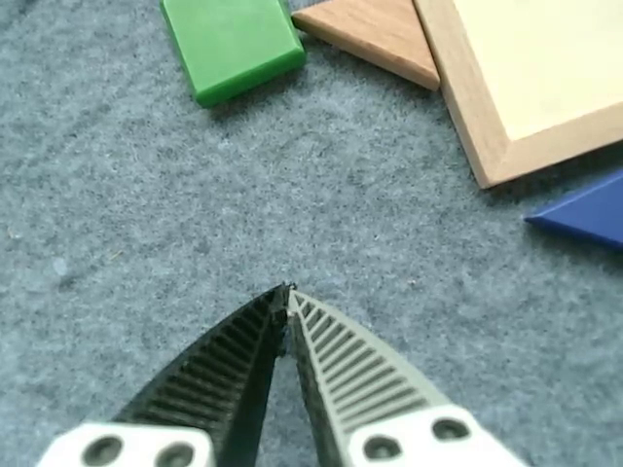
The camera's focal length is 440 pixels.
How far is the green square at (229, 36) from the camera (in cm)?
12.9
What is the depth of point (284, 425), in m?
0.132
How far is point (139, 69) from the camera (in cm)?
14.4
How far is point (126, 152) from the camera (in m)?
0.143
